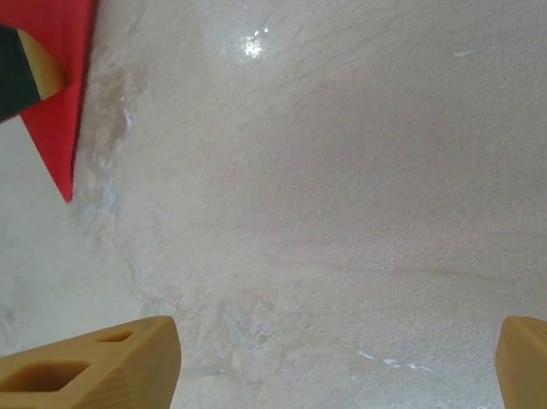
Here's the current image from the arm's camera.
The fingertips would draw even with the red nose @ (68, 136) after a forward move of 16.2 centimetres.
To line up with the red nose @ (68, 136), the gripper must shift left.
